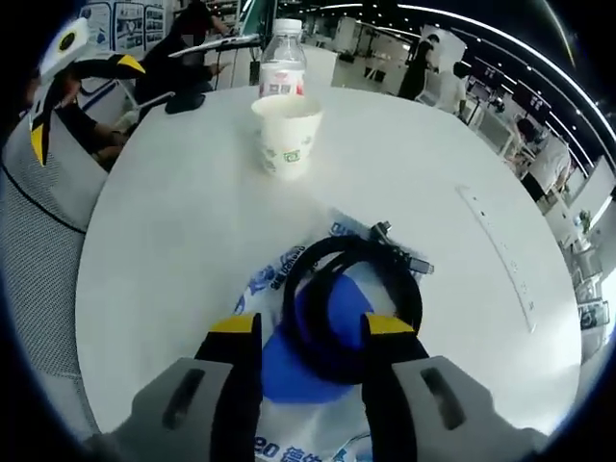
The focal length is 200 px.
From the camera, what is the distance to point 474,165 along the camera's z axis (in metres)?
0.373

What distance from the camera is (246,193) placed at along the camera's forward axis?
0.687 feet

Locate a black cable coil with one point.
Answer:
(332, 252)

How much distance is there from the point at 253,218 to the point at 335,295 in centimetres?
10.5

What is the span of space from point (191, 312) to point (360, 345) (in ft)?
0.434

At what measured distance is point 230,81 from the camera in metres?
1.309

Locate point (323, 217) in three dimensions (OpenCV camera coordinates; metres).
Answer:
(0.013, -0.011, 0.206)

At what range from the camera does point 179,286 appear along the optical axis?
14.2cm

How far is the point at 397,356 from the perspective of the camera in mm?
68

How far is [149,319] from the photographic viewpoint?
0.118 m

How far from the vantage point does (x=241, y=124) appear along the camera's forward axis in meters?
0.298

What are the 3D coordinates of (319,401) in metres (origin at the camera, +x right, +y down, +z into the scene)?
(0.005, 0.116, 0.099)

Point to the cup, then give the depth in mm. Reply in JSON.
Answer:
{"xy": [286, 135], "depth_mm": 174}

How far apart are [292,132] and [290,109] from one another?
5.0 cm

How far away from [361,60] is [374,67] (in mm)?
577

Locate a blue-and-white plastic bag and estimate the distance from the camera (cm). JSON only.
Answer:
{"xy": [258, 289], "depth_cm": 14.8}

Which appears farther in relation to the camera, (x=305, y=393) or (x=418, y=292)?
(x=418, y=292)

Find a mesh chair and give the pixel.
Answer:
(43, 241)

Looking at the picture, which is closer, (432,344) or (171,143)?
(432,344)

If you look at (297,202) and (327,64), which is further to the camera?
(327,64)

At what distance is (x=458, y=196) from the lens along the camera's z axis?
27.3 cm
